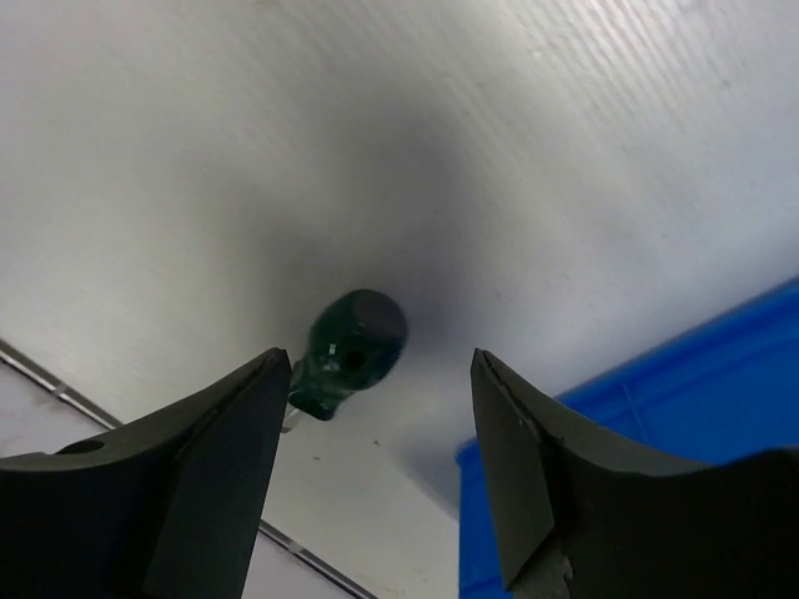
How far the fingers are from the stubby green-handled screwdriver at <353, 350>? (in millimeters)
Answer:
25 mm
